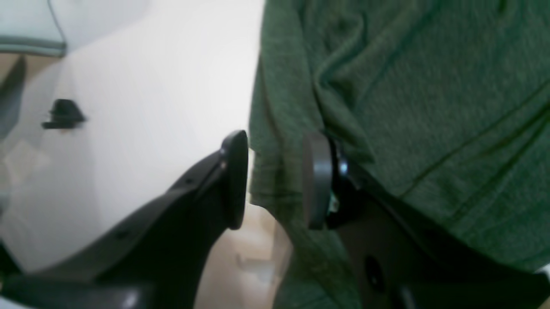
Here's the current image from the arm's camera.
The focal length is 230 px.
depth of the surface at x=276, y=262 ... 21.3 cm
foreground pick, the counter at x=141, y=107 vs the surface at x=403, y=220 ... the surface at x=403, y=220
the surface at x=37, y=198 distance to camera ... 34.5 cm
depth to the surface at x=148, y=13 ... 21.6 cm
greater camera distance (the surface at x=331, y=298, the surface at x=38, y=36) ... the surface at x=38, y=36
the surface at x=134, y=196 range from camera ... 28.8 cm
